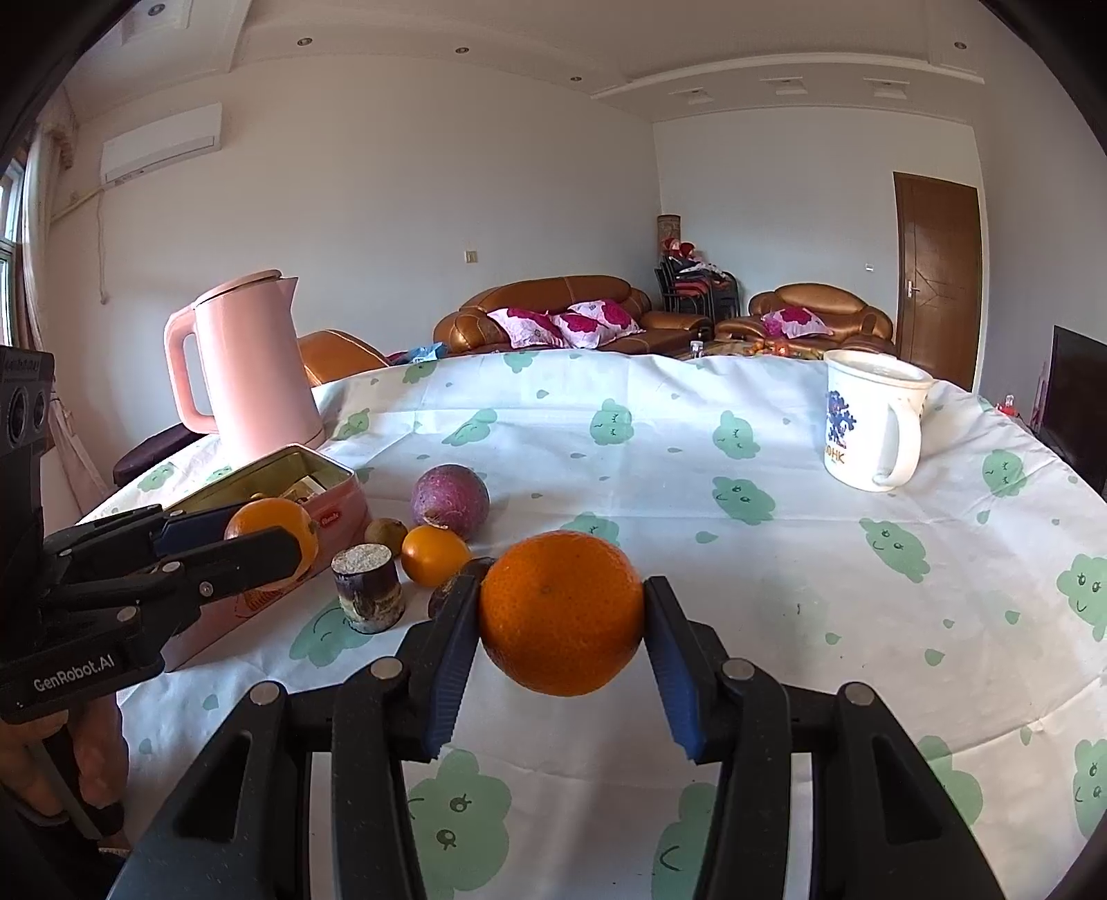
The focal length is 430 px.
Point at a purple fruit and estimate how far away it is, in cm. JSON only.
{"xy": [451, 495], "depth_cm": 25.0}
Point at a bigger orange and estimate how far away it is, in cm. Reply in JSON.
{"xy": [562, 607], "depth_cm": 10.1}
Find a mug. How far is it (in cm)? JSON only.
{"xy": [874, 392], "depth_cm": 24.2}
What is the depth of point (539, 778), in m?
0.128
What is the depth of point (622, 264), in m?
3.757
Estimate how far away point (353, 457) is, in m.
0.408
